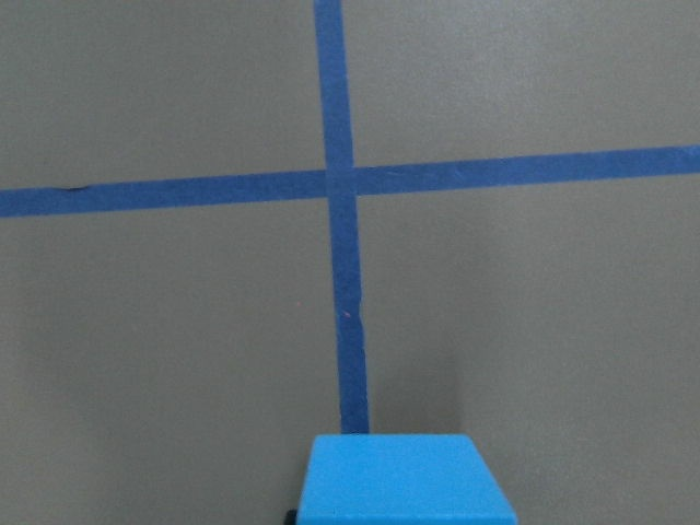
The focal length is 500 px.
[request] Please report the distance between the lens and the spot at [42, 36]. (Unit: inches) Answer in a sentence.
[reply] The z-distance from the camera to the spot at [42, 36] is 7.2 inches.
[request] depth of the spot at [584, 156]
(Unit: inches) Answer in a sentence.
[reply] The range from the camera to the spot at [584, 156] is 7.1 inches.
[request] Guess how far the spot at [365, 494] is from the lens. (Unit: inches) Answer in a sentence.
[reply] Looking through the camera, the spot at [365, 494] is about 4.6 inches away.
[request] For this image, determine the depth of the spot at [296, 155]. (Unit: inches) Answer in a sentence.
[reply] The distance from the camera to the spot at [296, 155] is 7.1 inches.
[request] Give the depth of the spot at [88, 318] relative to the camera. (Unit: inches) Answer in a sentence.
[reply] The estimated depth of the spot at [88, 318] from the camera is 7.1 inches.
